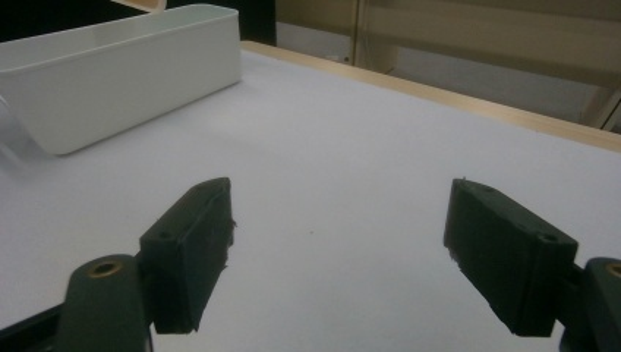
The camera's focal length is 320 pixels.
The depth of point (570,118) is 163 cm.
